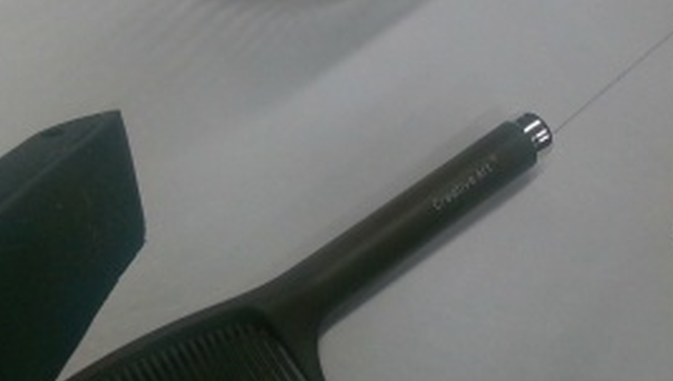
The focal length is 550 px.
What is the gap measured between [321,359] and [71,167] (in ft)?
0.382

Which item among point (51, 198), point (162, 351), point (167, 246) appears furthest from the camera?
point (167, 246)

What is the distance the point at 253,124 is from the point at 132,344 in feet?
0.272

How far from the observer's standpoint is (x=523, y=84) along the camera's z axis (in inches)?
8.54

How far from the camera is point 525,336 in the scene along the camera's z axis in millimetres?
180

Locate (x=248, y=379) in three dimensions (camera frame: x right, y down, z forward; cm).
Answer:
(-2.5, 5.5, 16.1)

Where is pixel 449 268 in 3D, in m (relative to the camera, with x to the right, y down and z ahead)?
(0.039, 0.027, 0.186)

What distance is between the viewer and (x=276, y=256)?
0.599 ft

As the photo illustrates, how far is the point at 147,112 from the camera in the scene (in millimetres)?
198

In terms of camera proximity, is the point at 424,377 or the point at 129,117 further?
the point at 129,117

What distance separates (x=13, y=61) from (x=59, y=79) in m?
0.017

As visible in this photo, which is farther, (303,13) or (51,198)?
(303,13)

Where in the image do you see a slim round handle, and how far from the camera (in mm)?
(346, 268), 169 mm

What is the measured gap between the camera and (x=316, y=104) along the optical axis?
0.205m

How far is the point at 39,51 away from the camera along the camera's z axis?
0.665 feet

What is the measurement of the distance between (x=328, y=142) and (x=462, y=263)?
0.064 metres

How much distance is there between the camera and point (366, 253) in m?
0.171

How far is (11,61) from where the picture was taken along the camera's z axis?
20.0 centimetres
